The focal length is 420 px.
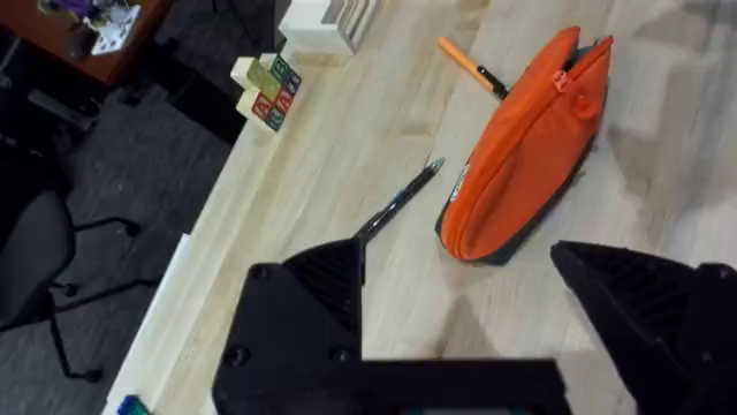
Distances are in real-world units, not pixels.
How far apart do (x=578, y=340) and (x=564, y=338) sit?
1.0 centimetres

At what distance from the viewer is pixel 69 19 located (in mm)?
1445

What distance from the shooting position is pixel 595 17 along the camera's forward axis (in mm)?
445

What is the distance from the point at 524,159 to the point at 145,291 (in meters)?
2.030

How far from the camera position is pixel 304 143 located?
1.869 feet

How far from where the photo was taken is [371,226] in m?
0.466

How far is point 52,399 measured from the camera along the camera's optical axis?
6.478 ft

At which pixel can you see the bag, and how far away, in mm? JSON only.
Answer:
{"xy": [523, 150], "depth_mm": 344}

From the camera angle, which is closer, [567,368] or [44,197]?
[567,368]

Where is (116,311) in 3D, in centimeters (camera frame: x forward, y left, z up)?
(200.6, 118.8, -47.6)

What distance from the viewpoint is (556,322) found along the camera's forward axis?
0.358 meters

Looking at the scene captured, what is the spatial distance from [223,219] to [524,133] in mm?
417

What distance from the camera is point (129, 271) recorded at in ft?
6.729

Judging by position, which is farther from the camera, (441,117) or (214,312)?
(214,312)

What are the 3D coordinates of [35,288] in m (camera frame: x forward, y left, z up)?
(1.556, 1.225, -0.284)

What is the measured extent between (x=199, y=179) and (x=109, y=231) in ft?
2.090

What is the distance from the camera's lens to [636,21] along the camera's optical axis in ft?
1.390

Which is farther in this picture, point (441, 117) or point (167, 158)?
point (167, 158)
